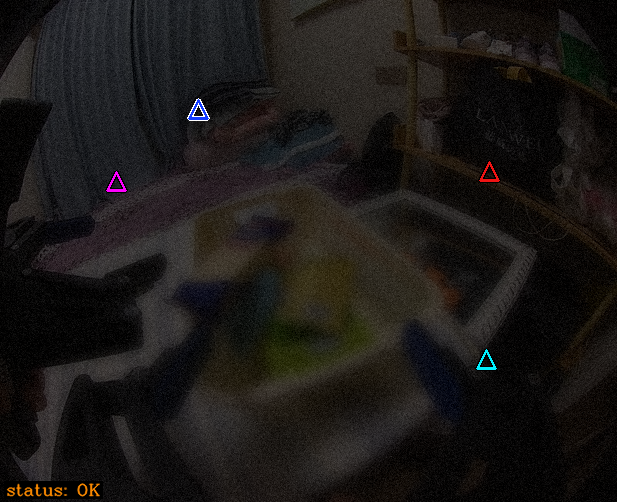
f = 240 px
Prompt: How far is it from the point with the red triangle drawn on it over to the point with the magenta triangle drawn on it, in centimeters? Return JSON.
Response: {"answer_cm": 192.3}

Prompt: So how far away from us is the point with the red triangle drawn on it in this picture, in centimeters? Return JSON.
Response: {"answer_cm": 43.9}

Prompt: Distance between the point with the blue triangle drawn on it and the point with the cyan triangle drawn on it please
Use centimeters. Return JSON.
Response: {"answer_cm": 153.5}

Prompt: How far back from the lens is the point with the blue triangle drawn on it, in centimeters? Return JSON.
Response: {"answer_cm": 106.1}

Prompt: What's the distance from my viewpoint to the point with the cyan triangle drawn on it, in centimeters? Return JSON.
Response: {"answer_cm": 22.0}

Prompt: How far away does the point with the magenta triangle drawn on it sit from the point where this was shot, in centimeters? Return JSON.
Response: {"answer_cm": 116.8}

